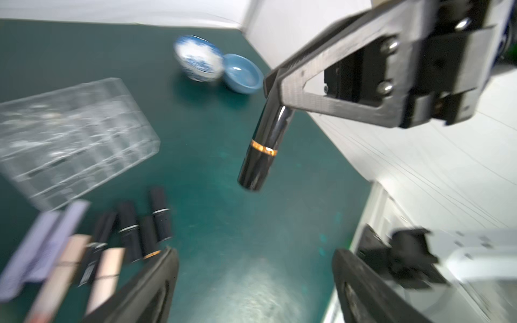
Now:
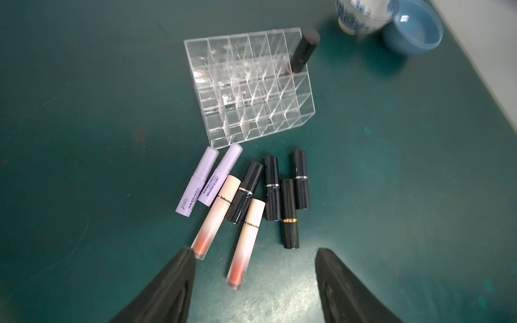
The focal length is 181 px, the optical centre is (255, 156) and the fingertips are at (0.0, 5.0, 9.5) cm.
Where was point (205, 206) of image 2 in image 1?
[40, 280]
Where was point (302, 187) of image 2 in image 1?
[161, 220]
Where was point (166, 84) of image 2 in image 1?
out of view
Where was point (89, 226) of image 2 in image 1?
out of view
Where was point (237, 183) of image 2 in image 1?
[82, 241]
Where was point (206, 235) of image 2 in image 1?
[41, 313]
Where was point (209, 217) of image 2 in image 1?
[45, 291]
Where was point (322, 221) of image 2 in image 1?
[189, 242]
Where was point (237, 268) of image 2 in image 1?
out of view
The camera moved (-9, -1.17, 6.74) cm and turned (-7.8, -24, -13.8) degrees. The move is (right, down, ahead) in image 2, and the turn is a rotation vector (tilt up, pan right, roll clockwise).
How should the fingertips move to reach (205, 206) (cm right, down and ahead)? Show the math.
Same point in image 1: (40, 280)
Lens distortion: small
Without the rotation = (40, 280) rotated by (7.8, 24, 13.8) degrees = (161, 189)
Disparity in x = 161 − 205 = -44 px
Pixels from centre = 161 − 255 = -94 px
Depth = (focal length × move right − pixels from centre × move ahead) ÷ disparity = (181 × (-9) − (-94) × 6.74) ÷ (-44) = (-1629 − (-633.56)) ÷ (-44) = -995.44 ÷ (-44) = 22.6 cm
Right of the camera ≈ -6.2 cm
Down from the camera ≈ 5.9 cm
Offset = (right, down, depth) − fingertips = (-6.2, 5.9, 22.6) − (0.0, 5.0, 9.5) = (-6.2, 0.9, 13.1) cm
Is that point where the fingertips would close? no
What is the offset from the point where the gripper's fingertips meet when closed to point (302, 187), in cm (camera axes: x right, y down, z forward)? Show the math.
Same point in image 1: (161, 220)
Lens distortion: small
Without the rotation = (161, 220) rotated by (7.8, 24, 13.8) degrees = (237, 175)
Disparity in x = 237 − 302 = -65 px
Pixels from centre = 237 − 255 = -18 px
Depth = (focal length × move right − pixels from centre × move ahead) ÷ disparity = (181 × (-9) − (-18) × 6.74) ÷ (-65) = (-1629 − (-121.32)) ÷ (-65) = -1507.68 ÷ (-65) = 23.2 cm
Right of the camera ≈ 6.0 cm
Down from the camera ≈ 3.8 cm
Offset = (right, down, depth) − fingertips = (6.0, 3.8, 23.2) − (0.0, 5.0, 9.5) = (6.0, -1.2, 13.7) cm
Is that point where the fingertips would close? no
